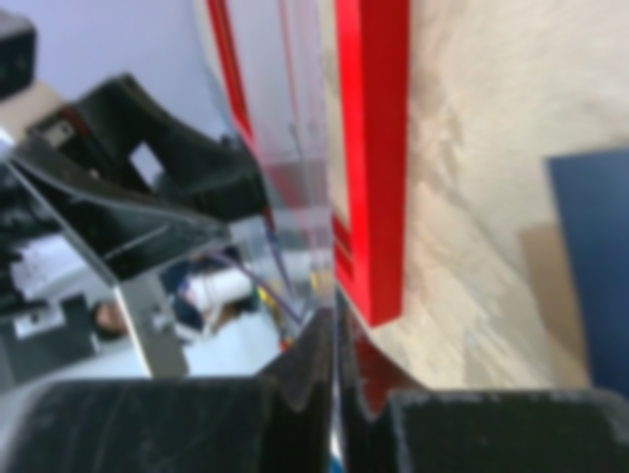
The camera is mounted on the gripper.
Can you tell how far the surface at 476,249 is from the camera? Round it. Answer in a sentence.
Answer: The depth at the surface at 476,249 is 15 centimetres.
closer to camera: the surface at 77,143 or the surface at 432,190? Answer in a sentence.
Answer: Comparing the surface at 77,143 with the surface at 432,190, the nearer to the camera is the surface at 432,190.
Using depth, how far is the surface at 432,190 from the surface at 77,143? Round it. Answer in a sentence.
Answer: The estimated distance from the surface at 77,143 to the surface at 432,190 is 25 centimetres.
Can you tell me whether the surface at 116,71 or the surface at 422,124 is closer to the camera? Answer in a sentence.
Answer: Of the surface at 116,71 and the surface at 422,124, the lower depth value goes to the surface at 422,124.
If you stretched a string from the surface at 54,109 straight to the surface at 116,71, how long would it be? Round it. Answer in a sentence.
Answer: A straight line from the surface at 54,109 to the surface at 116,71 would be 44 centimetres long.
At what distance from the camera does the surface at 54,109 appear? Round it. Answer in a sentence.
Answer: The camera is separated from the surface at 54,109 by 29 centimetres.
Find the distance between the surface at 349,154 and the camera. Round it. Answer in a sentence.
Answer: The estimated depth of the surface at 349,154 from the camera is 19 centimetres.
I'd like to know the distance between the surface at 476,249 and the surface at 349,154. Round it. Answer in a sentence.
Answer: The distance from the surface at 476,249 to the surface at 349,154 is 7 centimetres.
